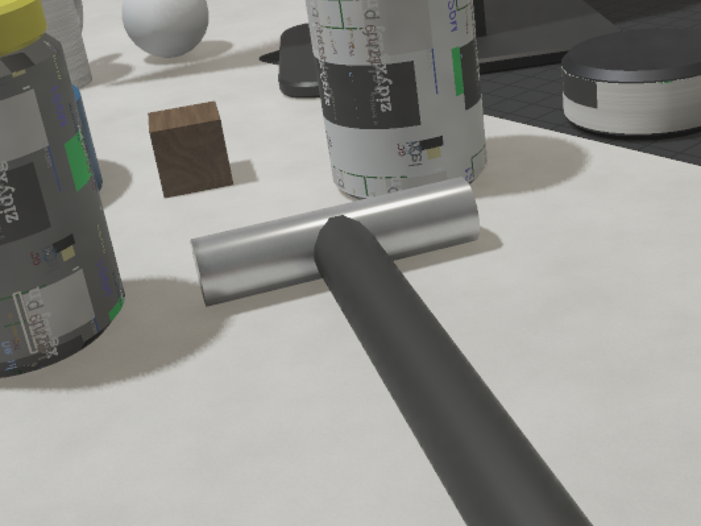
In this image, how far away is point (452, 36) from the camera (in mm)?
441

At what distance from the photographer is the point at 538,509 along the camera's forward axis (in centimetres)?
23.5

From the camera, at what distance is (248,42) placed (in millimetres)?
792

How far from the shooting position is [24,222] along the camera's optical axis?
354 mm

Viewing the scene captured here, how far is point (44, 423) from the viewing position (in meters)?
0.346

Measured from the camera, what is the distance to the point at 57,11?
706mm

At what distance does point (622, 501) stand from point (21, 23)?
237mm

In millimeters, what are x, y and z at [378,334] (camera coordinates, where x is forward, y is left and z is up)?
(324, -9, -22)

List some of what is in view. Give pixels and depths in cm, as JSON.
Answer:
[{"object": "can", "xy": [395, 59], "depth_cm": 43.6}, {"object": "block", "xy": [190, 149], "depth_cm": 50.9}, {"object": "ball", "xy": [165, 13], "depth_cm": 74.0}]

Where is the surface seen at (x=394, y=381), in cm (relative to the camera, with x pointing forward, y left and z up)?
(30.5, -1.3, -3.4)

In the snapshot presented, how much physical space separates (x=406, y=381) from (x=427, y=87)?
18.2cm

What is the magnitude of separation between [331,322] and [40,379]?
4.06 inches

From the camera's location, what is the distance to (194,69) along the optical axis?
740 mm

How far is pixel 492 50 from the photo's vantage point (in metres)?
0.641
